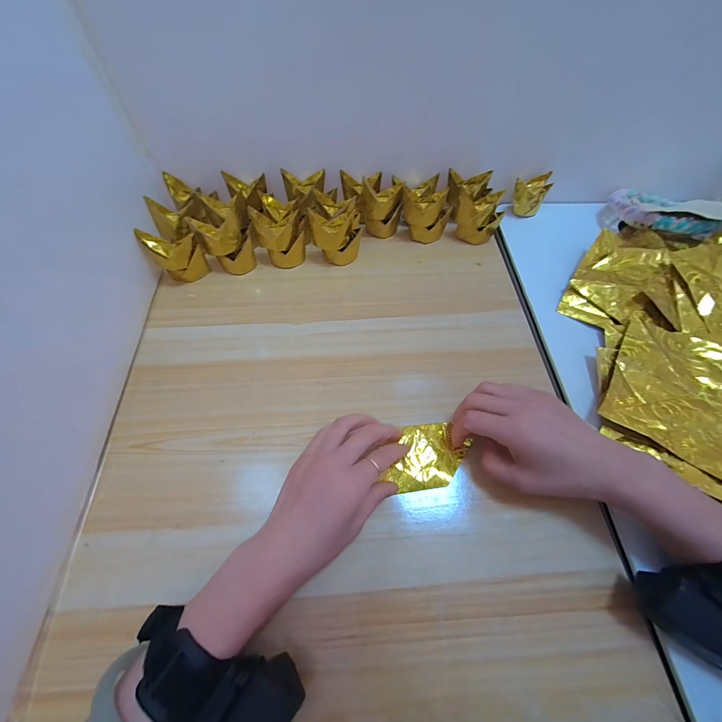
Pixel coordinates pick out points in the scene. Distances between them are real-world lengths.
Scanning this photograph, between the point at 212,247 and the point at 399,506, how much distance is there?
14.21 inches

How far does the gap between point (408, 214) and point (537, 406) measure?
0.976 feet

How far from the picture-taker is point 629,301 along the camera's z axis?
1.169 ft

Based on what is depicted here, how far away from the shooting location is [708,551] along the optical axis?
20.6 centimetres

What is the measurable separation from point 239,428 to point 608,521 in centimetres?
34.6

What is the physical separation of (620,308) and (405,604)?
378 mm

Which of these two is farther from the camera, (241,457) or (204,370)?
(204,370)

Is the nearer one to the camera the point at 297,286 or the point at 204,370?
the point at 204,370

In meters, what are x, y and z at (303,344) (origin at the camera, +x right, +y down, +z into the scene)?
(-0.067, -0.019, 0.358)

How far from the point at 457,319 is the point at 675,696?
338 millimetres

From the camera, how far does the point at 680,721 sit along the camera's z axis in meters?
0.207

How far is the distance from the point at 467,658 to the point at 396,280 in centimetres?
37.1

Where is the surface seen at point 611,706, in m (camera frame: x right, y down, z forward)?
(0.170, 0.235, 0.211)

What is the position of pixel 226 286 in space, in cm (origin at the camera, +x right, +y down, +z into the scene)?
(-17.6, -9.8, 40.7)

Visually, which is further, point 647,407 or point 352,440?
point 647,407

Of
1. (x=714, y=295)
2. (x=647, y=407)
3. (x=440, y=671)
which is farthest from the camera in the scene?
(x=714, y=295)

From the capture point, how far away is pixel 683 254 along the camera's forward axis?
36.4 centimetres

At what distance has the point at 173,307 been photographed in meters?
0.387

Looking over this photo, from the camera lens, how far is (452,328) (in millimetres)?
368

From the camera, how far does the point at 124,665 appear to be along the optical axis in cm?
18.9

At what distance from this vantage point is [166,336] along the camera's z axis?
0.365m

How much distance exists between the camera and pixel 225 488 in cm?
28.3

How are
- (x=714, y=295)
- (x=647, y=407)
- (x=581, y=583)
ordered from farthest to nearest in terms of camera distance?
(x=714, y=295)
(x=647, y=407)
(x=581, y=583)
